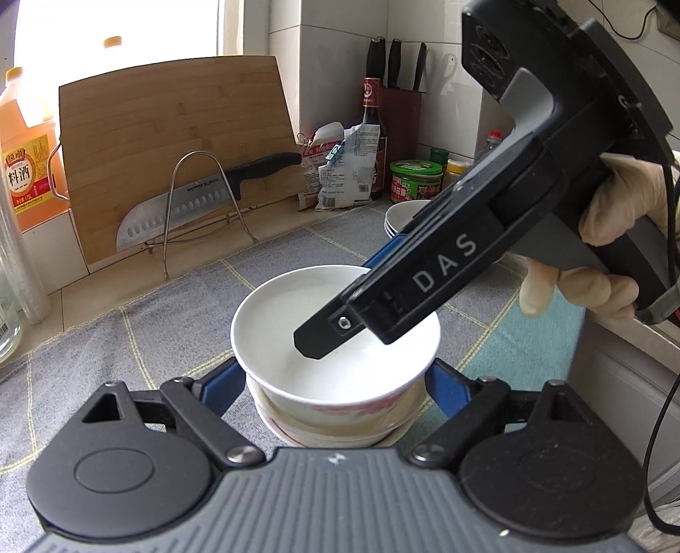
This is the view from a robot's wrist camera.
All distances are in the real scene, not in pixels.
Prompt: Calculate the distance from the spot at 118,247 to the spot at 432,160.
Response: approximately 57.6 cm

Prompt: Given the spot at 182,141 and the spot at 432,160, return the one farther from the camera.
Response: the spot at 432,160

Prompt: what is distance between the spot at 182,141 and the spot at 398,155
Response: approximately 42.5 cm

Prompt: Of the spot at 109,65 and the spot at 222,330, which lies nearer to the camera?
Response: the spot at 222,330

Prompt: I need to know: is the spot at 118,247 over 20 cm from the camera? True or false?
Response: true

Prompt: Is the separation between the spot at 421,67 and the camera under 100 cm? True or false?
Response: true

